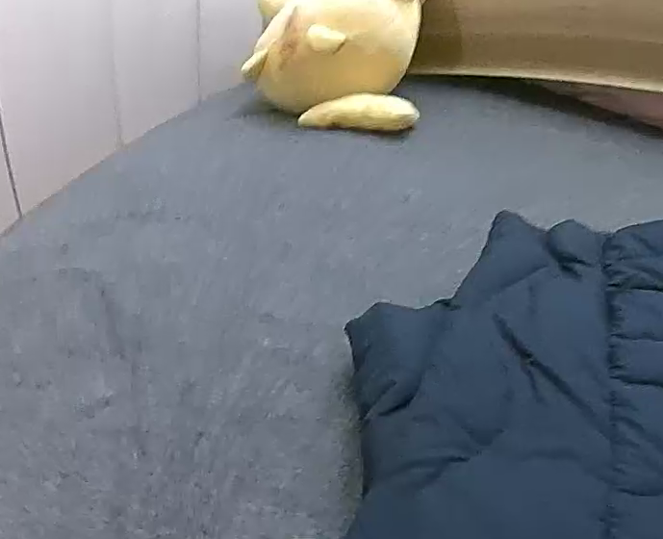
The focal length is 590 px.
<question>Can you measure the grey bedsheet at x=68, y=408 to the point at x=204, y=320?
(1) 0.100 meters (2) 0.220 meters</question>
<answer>1</answer>
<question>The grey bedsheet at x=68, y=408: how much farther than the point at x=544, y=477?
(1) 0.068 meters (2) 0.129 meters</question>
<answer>2</answer>
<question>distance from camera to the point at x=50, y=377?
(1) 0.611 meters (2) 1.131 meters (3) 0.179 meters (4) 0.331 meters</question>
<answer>4</answer>
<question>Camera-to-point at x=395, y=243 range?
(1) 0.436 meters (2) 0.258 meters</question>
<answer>1</answer>
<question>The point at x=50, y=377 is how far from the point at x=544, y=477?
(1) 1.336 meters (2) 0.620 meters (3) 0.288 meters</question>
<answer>3</answer>
